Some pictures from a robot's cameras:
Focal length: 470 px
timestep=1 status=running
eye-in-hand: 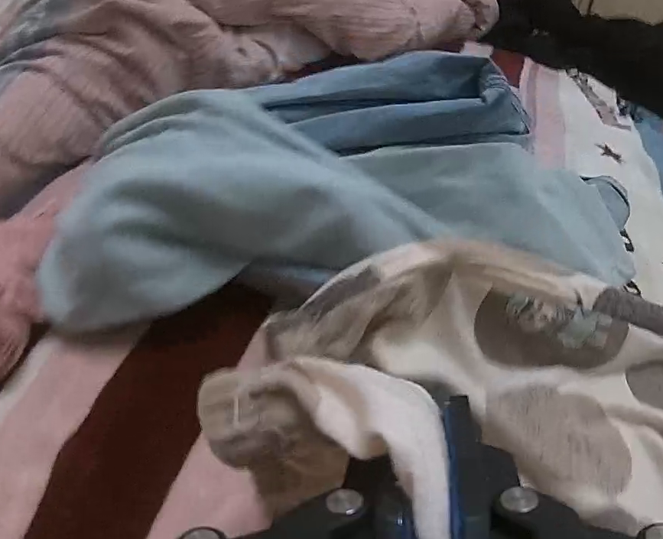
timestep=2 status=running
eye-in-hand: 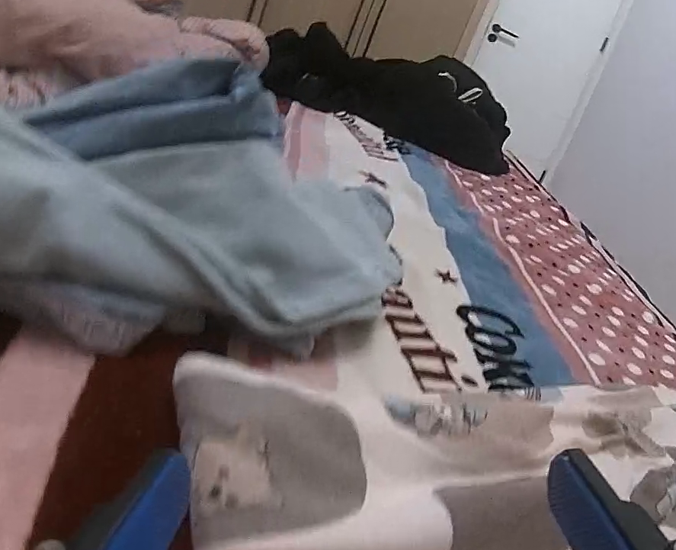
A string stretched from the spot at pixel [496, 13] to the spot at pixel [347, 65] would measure 182.1 cm.
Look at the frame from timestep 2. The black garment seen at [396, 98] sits 92.8 cm from the camera.
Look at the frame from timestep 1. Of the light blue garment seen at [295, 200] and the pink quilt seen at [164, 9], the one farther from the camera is the pink quilt.
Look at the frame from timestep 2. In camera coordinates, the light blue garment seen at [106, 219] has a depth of 23.1 cm.
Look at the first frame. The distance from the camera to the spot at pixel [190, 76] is 53.6 cm.
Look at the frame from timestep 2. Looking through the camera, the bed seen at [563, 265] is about 59.9 cm away.
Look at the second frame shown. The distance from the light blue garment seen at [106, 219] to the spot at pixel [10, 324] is 9.9 cm.
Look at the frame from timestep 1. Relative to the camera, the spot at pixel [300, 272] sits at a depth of 29.0 cm.
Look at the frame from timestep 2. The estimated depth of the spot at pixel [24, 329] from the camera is 24.0 cm.
